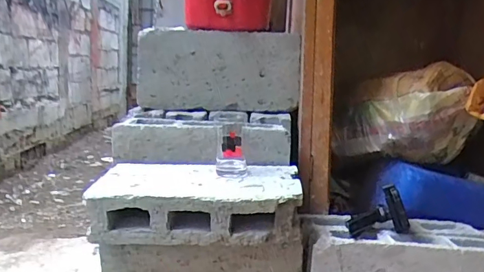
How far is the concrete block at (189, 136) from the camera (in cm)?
107.3
